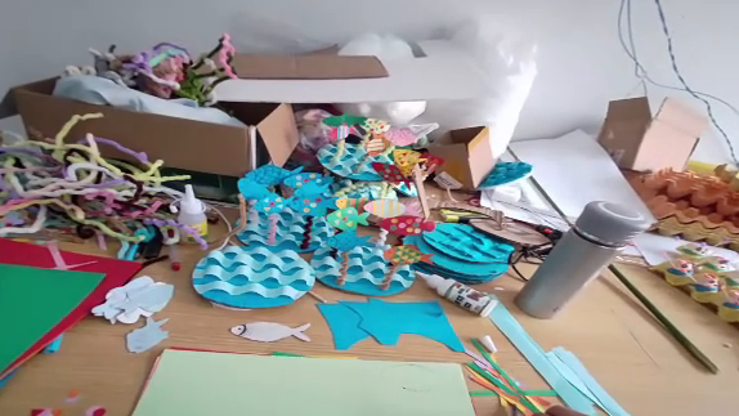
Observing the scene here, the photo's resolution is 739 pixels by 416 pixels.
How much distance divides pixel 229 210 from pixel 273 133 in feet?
0.586

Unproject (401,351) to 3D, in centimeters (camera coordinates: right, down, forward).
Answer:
(3.5, 21.0, 41.8)

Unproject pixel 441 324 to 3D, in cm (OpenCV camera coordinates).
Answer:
(8.7, 18.9, 47.0)

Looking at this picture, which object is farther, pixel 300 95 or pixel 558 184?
pixel 558 184

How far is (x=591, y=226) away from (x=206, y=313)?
0.446 m

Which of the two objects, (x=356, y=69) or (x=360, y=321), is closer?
(x=360, y=321)

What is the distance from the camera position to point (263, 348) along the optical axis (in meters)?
0.398

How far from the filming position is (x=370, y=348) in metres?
0.418

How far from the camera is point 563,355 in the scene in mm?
448

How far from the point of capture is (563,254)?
1.567 ft

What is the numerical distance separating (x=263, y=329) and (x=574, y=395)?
1.125ft

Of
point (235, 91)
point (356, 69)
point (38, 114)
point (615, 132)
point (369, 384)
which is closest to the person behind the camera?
point (369, 384)

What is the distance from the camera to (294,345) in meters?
0.407

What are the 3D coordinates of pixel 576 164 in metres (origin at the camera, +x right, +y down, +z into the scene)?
(0.459, -0.121, 0.914)

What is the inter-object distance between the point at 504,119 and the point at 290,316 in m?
0.826

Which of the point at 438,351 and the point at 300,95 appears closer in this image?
the point at 438,351

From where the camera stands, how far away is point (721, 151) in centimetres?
122.0

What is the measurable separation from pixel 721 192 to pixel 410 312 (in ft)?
2.716

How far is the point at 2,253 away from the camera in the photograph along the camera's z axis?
0.457 metres

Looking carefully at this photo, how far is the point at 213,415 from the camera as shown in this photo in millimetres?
319

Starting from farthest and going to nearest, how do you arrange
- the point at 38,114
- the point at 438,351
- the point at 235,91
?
the point at 235,91 → the point at 38,114 → the point at 438,351

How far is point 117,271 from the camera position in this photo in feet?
1.471

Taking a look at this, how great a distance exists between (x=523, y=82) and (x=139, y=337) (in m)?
0.972
